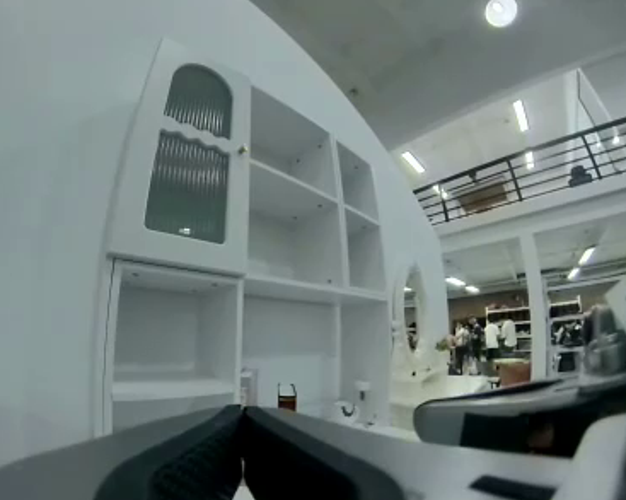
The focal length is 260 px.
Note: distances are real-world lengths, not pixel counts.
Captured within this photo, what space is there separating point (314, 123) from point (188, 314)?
84.6 centimetres

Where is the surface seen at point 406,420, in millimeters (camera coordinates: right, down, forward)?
(552, 891, 1241)

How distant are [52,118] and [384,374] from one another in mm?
1503

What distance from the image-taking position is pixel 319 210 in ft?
3.286

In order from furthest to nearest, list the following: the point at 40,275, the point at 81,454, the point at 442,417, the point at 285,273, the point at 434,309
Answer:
the point at 434,309
the point at 285,273
the point at 40,275
the point at 442,417
the point at 81,454

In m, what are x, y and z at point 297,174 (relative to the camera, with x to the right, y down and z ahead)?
(-0.060, -0.334, 1.144)

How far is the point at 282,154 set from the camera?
1136 millimetres

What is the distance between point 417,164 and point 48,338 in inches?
271.91

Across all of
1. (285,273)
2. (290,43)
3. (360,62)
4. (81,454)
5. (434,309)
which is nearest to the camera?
(81,454)

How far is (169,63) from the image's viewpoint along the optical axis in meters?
0.554

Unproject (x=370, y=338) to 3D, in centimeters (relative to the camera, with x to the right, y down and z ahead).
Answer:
(25.9, 37.3, 109.0)

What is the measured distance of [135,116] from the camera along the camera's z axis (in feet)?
1.508

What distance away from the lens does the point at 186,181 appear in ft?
1.689

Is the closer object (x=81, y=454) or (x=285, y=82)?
(x=81, y=454)

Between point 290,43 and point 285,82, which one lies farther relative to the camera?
point 290,43

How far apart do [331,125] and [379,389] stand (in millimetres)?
1515

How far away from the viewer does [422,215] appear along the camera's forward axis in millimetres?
2554

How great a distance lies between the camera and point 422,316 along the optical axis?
1999 mm

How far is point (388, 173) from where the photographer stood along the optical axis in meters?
2.145

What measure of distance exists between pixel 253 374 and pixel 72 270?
56.3 centimetres

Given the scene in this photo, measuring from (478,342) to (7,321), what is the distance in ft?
22.137

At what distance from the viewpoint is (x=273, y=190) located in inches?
33.11

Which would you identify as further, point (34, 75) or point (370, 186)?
point (370, 186)
